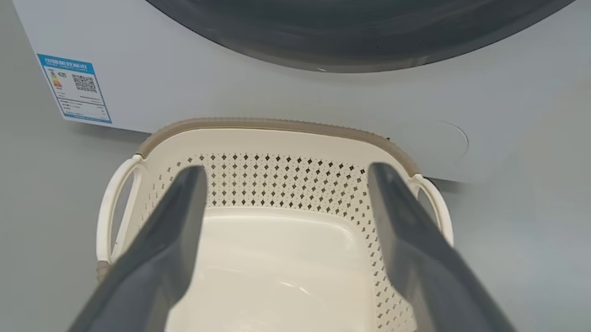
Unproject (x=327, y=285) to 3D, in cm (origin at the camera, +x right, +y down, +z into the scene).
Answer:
(3.4, 12.3, 44.3)

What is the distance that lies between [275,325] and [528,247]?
368 millimetres

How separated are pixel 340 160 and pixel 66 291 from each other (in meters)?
0.30

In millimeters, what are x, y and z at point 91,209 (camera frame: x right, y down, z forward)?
(-227, 48, 456)

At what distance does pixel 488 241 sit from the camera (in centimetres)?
56.0

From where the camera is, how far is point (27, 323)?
0.38 metres

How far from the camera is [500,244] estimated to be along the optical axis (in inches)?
22.11

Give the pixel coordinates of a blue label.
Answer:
(74, 87)

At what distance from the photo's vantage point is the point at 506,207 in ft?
1.96

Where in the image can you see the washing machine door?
(333, 28)

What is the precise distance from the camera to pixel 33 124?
491 millimetres

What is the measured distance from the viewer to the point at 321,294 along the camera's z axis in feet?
1.43

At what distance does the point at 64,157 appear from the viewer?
18.95 inches

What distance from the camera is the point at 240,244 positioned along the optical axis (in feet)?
1.52

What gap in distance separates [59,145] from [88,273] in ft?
0.56
